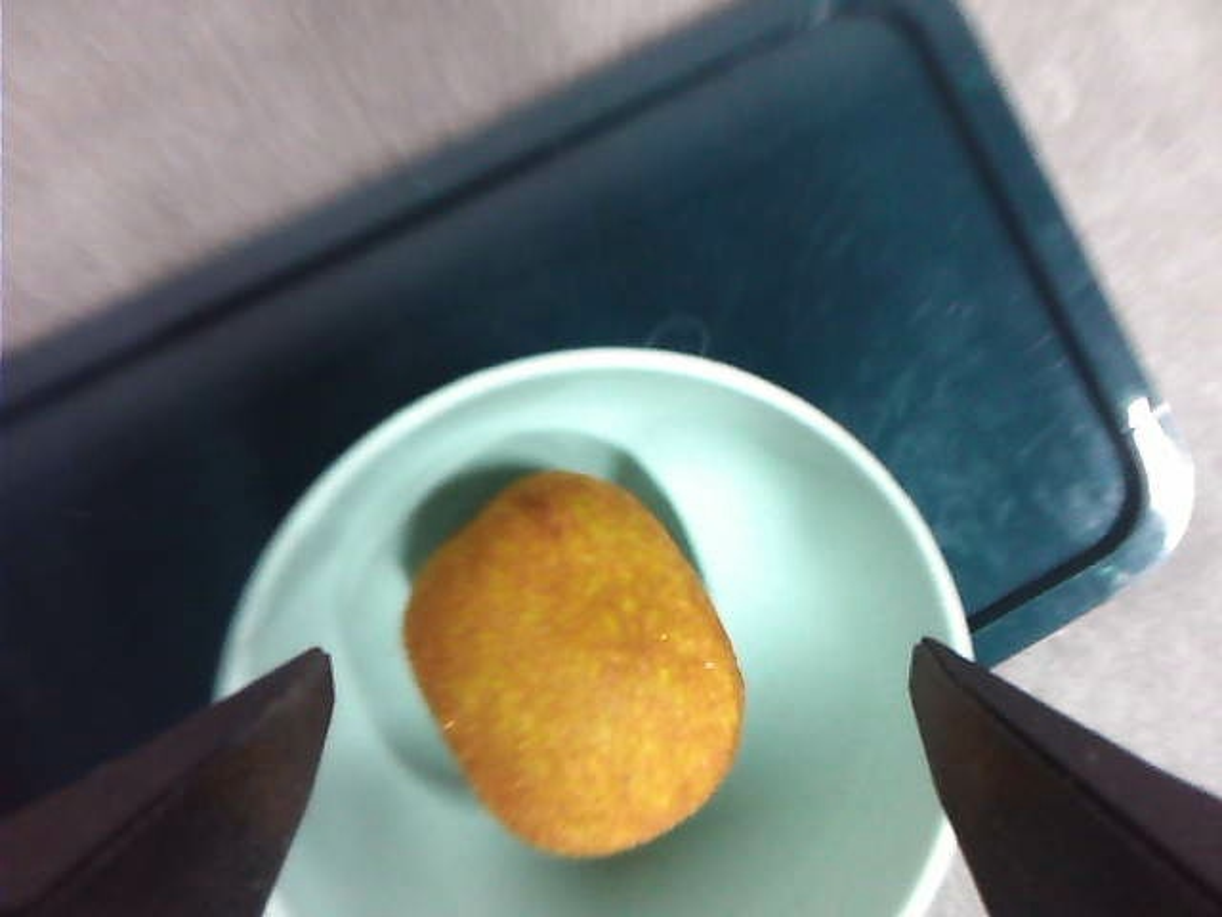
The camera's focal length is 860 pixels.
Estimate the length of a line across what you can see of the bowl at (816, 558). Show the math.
Physical size ≈ 12.5 cm
Edge pixels: (230, 633), (967, 633)
Apparent size = 967 − 230 = 737 px
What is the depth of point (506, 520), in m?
0.162
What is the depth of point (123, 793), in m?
0.084
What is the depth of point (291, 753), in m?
0.109
